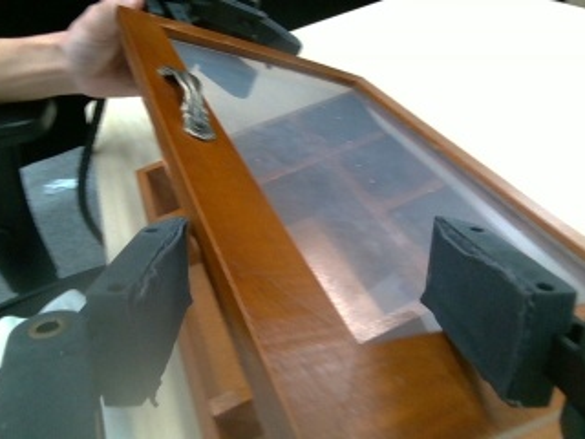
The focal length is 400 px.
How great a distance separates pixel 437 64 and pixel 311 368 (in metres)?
0.456

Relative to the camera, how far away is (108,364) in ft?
0.241

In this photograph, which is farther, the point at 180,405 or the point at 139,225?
the point at 139,225

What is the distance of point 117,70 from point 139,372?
34.9 cm

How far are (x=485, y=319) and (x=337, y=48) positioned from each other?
503 mm

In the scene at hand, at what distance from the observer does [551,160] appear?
32.4 centimetres

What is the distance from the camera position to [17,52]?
1.131ft

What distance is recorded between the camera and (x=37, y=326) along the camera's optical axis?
65 mm

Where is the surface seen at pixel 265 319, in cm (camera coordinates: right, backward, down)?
(-0.6, -8.8, 2.2)

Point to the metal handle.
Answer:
(187, 103)

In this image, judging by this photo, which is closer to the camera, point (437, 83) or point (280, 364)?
point (280, 364)

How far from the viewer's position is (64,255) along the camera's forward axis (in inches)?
52.21

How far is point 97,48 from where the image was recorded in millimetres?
325

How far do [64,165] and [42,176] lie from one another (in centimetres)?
10.2

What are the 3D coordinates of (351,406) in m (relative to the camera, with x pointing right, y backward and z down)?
(0.012, -0.080, 0.038)

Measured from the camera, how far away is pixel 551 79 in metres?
0.404

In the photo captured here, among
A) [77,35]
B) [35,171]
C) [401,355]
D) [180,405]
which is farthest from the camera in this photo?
[35,171]

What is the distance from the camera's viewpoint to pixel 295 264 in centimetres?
11.5
